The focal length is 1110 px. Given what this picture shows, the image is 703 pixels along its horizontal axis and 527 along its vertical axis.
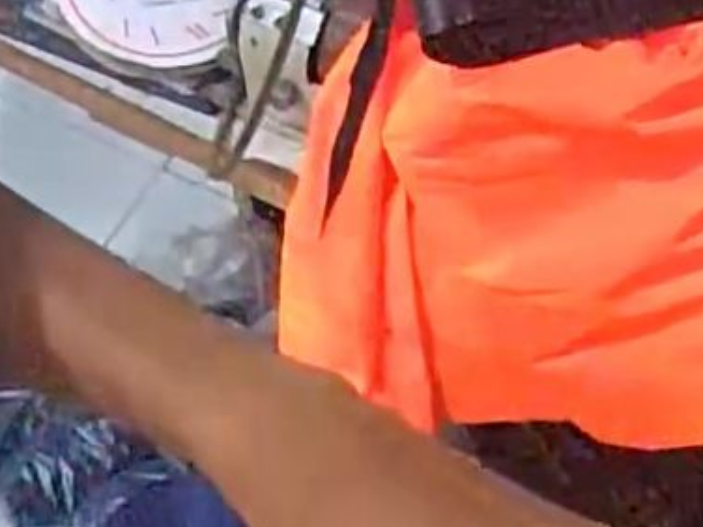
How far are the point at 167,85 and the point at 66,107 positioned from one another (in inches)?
4.97

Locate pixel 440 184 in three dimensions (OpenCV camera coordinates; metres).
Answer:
(0.068, -0.062, 0.862)

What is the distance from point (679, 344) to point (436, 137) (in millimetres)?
241

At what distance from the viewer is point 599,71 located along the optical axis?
757 mm

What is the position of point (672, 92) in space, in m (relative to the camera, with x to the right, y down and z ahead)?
(0.211, -0.114, 0.745)

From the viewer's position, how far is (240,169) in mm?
1013

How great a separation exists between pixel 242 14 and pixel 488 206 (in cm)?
28.4

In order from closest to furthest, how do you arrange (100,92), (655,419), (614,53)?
(614,53), (655,419), (100,92)

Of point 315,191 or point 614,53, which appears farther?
point 315,191

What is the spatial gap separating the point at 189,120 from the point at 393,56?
0.956 ft

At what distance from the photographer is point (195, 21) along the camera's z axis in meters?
0.992

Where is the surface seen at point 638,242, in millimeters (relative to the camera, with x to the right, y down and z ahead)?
(208, -16, 822)

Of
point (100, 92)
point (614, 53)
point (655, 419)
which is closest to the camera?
point (614, 53)

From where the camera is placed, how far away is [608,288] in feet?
2.790

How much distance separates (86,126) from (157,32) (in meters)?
0.138

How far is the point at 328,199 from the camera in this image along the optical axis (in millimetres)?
947

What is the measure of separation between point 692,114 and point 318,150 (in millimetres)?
323

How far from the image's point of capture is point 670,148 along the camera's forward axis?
77.1 cm

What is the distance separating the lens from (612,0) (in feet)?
2.413

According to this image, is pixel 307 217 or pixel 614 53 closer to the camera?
pixel 614 53

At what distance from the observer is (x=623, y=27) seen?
2.453 ft

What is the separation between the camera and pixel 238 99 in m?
1.004
